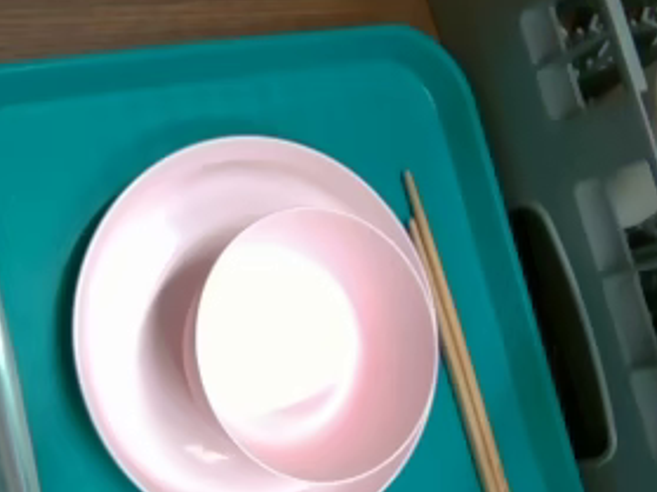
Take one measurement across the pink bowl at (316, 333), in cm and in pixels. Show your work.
Real size ≈ 12.2 cm
Opposite edges: (315, 210), (315, 481)
Size in the image = 481 - 210 = 271 px
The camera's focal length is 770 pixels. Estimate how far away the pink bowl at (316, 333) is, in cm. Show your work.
Distance from the camera = focal length * real size / size in the image = 770 * 12.2 / 271 = 34.7 cm
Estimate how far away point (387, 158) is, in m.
0.416
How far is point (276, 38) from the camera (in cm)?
38.3
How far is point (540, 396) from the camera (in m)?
0.431
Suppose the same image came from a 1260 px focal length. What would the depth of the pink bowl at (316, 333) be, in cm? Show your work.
Distance from the camera = focal length * real size / size in the image = 1260 * 12.2 / 271 = 56.7 cm
